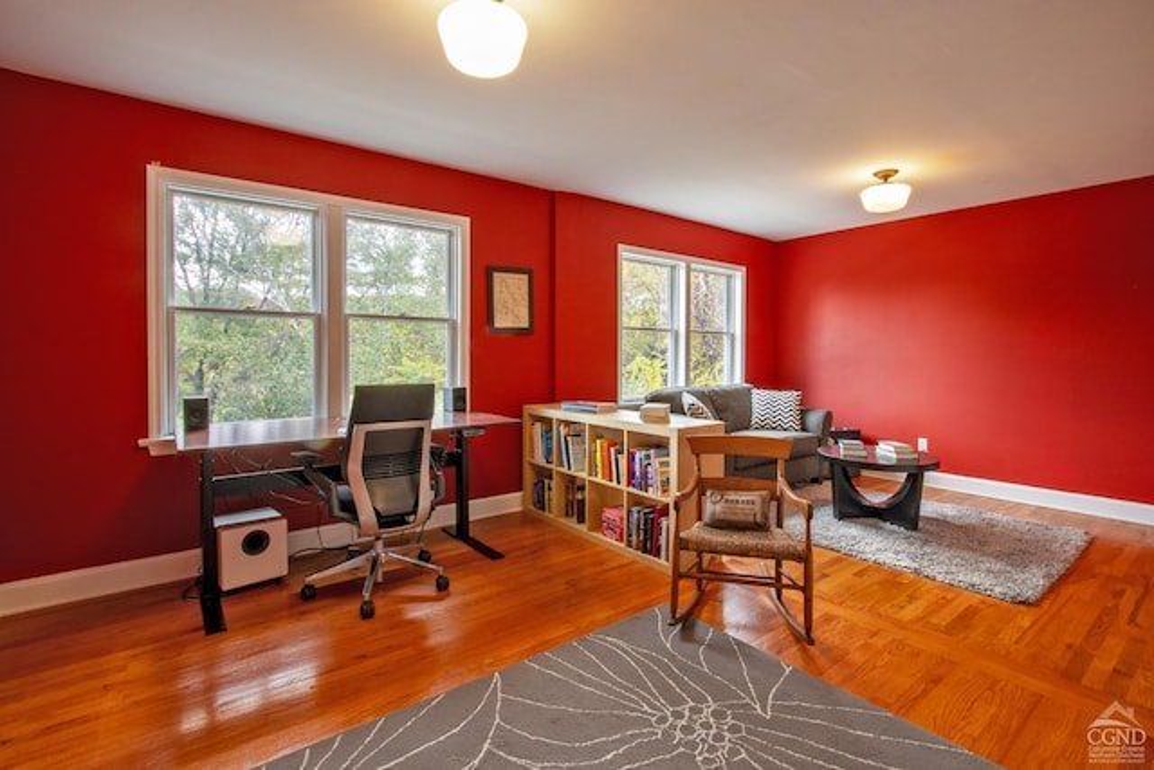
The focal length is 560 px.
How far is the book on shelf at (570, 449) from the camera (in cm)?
379.7
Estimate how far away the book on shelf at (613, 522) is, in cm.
347.2
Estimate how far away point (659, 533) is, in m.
3.16
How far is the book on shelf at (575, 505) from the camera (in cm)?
389.3
